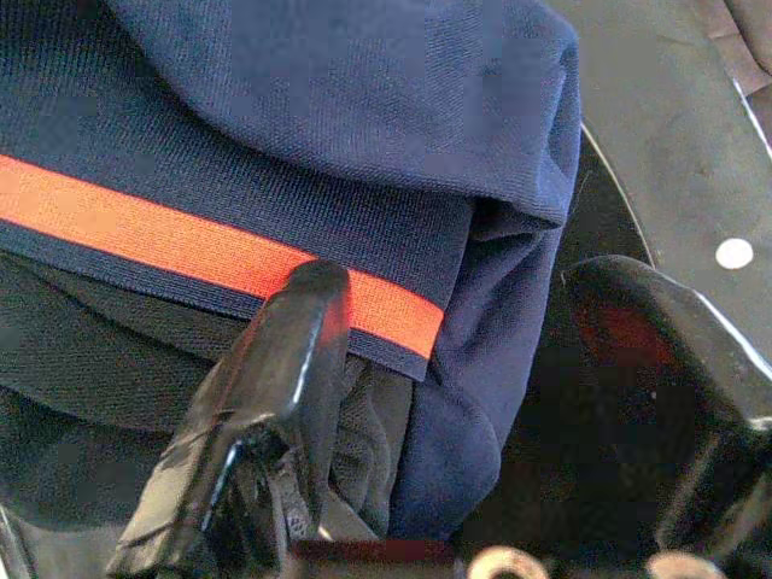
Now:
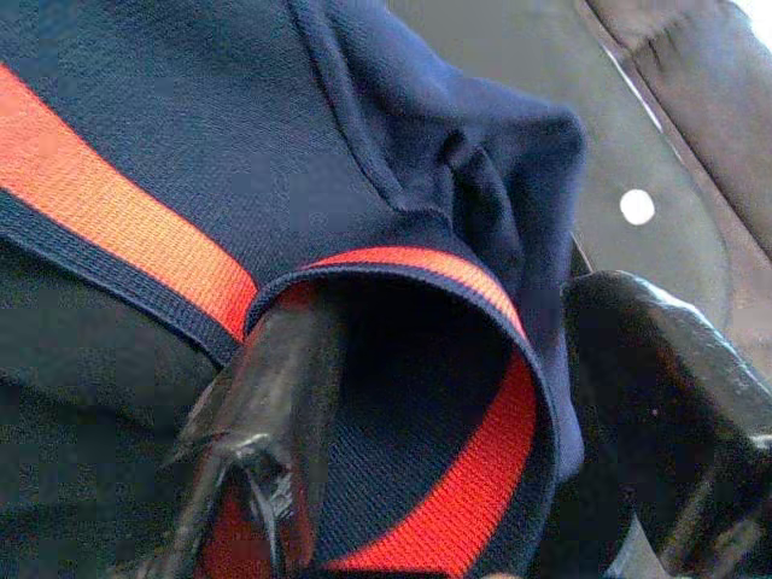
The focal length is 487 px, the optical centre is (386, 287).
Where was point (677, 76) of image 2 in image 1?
out of view
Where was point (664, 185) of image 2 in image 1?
[767, 234]
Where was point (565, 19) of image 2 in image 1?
[690, 50]
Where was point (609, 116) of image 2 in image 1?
[721, 154]
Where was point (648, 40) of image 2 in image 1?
out of view
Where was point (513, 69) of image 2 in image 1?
[624, 95]
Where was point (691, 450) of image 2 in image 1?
on the gripper
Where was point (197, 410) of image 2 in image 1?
on the gripper
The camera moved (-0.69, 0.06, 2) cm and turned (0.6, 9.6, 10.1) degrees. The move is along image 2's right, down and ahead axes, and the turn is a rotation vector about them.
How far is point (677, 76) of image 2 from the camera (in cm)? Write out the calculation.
Same point in image 1: out of view, so can't triangulate
Depth ≈ 88.2 cm
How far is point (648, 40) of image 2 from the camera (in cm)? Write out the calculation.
Same point in image 1: out of view, so can't triangulate
Depth ≈ 89.2 cm
